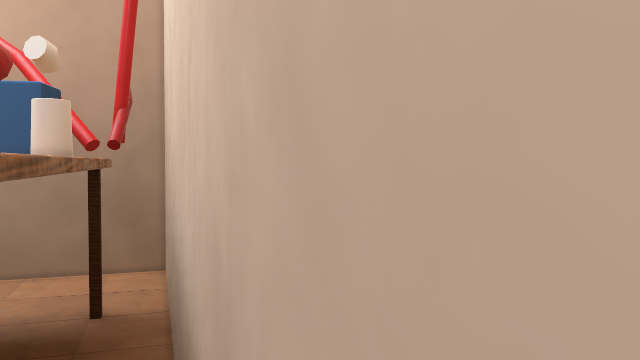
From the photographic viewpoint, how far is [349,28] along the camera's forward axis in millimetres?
157

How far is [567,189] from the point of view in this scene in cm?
7.4

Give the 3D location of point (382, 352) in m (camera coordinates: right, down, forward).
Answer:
(0.017, 0.046, 0.136)

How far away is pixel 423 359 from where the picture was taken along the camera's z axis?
4.53 inches

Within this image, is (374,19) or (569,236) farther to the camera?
(374,19)

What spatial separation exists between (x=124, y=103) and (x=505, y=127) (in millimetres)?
2522

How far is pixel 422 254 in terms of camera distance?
0.12 metres

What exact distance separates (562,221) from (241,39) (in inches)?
12.20

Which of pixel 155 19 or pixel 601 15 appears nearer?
pixel 601 15

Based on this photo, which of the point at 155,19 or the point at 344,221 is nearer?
the point at 344,221

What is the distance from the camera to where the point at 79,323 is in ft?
7.27

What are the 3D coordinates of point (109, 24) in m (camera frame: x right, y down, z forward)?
(-1.306, -0.965, 3.144)

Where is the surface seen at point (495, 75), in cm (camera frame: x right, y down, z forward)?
(3.1, -1.9, 9.0)

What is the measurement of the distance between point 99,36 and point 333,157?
337.4cm

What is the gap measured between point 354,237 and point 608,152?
0.308 feet

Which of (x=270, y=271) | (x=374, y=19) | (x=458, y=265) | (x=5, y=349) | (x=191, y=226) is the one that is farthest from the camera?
(x=5, y=349)

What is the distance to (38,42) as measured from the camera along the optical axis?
148.0 centimetres

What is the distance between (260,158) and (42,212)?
3.23m

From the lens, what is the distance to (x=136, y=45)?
3.20 metres

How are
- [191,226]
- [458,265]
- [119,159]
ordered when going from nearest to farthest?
[458,265]
[191,226]
[119,159]

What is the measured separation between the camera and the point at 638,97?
6.3 centimetres

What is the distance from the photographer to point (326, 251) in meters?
0.18

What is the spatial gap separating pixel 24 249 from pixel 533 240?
3.49 m
